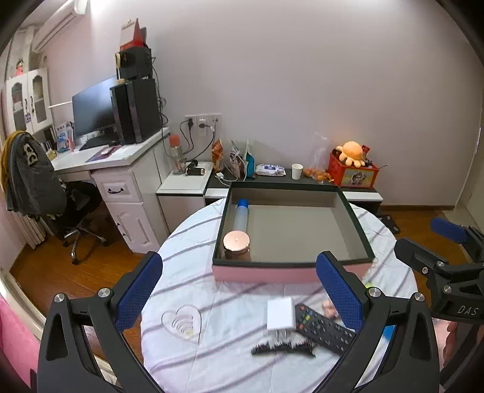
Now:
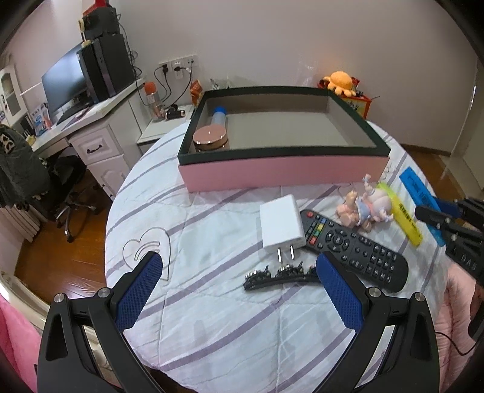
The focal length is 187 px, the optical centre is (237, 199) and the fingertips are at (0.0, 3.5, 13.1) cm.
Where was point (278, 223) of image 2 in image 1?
[278, 315]
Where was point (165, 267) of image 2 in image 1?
[197, 335]
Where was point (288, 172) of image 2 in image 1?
[291, 276]
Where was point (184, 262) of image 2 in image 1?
[211, 333]
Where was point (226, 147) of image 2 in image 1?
[247, 254]
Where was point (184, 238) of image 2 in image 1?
[212, 317]
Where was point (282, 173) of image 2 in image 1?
[287, 276]
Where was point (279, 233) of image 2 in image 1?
[278, 322]
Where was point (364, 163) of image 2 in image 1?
[351, 268]
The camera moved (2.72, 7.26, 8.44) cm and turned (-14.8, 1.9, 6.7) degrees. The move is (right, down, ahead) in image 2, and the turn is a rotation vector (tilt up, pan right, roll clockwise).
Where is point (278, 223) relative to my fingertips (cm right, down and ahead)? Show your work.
Match in image 1: (278, 315)
Lens distortion: too large to triangulate
Estimated depth ≈ 17.2 cm
Right of the camera = (x − centre x) × depth ÷ focal length = (278 − 237) × 17.2 ÷ 187 = 3.8 cm
Down from the camera = (y − centre y) × depth ÷ focal length = (223 − 199) × 17.2 ÷ 187 = 2.2 cm
From the fingertips = (right, down, depth) − fingertips = (3.8, 2.2, 17.2) − (0.0, 3.5, 13.1) = (3.8, -1.3, 4.1) cm
Is that point where the fingertips would close? no
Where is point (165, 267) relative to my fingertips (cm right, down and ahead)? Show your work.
Match in image 1: (197, 335)
Lens distortion: large, but it has little effect on this depth
Without the rotation = (197, 335) rotated by (14.8, -1.9, -6.7) degrees = (208, 276)
Disparity in x = 208 − 165 = 43 px
Pixels from centre = 208 − 237 = -29 px
Depth = (focal length × move right − pixels from centre × move ahead) ÷ disparity = (187 × 2.72 − (-29) × 8.44) ÷ 43 = (508.64 − (-244.76)) ÷ 43 = 753.4 ÷ 43 = 17.5 cm
Right of the camera ≈ -7.5 cm
Down from the camera ≈ 7.1 cm
From the fingertips = (right, down, depth) − fingertips = (-7.5, 7.1, 17.5) − (0.0, 3.5, 13.1) = (-7.5, 3.6, 4.4) cm
Is that point where the fingertips would close? no
